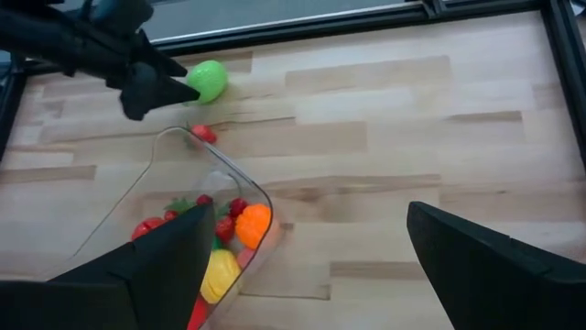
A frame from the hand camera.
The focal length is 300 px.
Is the orange seen at [253, 221]'s width under 3 inches?
Yes
Work out how far the orange seen at [253, 221] is from the camera's viewpoint. Roughly is fine.
Approx. 14 inches
